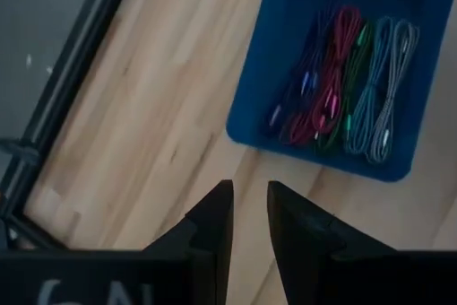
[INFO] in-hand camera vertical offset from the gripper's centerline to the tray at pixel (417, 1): Up by 101mm
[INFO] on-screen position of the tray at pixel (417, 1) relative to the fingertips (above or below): Above
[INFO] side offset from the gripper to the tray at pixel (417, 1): Right by 218mm
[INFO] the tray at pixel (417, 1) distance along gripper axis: 288mm
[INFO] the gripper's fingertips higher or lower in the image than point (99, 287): Higher
